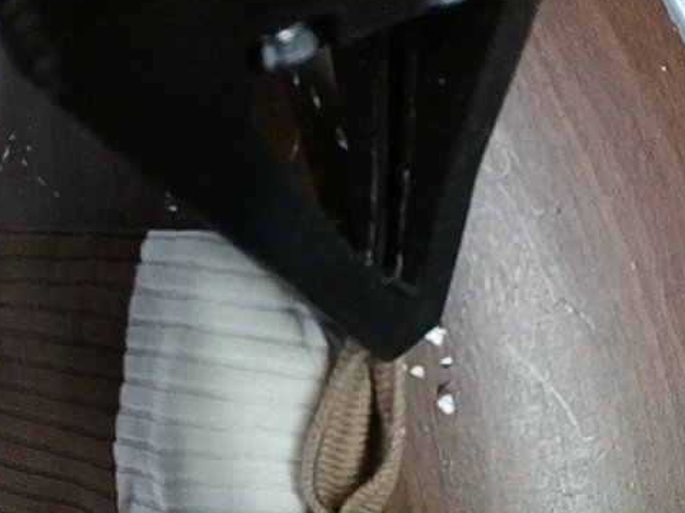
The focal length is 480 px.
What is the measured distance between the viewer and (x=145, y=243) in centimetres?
10.4

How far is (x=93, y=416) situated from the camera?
0.10 metres

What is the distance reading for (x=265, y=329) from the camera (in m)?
0.10

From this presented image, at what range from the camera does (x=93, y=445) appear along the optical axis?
0.313ft

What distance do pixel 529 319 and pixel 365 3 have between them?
82 mm

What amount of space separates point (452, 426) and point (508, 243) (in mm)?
42

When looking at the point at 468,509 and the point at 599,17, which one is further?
the point at 599,17

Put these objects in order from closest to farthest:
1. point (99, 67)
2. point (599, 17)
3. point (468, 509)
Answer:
point (99, 67) < point (468, 509) < point (599, 17)

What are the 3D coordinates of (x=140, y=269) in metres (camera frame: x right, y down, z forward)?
(-0.046, 0.002, 0.103)

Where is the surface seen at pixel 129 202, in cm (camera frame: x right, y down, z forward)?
(-5.1, -1.4, 10.8)

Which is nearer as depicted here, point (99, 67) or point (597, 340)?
point (99, 67)

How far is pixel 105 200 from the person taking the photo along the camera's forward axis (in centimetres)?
10.8

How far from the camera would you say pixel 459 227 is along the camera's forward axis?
7.8 cm

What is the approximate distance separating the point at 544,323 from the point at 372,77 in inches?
2.55

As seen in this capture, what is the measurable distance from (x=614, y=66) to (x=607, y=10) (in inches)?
0.83

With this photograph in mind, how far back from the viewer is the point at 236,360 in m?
0.10

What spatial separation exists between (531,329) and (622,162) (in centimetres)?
5.1

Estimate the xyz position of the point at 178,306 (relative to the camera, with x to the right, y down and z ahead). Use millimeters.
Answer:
(-35, 10, 99)

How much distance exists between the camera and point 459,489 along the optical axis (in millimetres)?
94

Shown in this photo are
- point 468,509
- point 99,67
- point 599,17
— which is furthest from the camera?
point 599,17

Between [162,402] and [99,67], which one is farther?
[162,402]

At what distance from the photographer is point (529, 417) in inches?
3.81

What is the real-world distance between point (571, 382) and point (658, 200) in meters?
0.05
